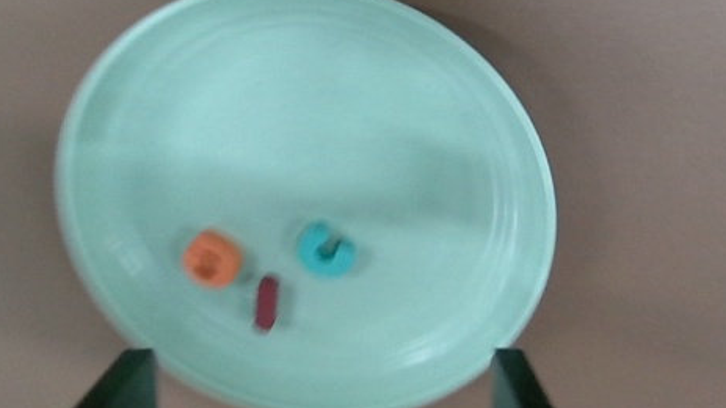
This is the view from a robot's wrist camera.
Is the green plate at x=312, y=129 less than 7 cm from the gripper's fingertips? Yes or no?
no
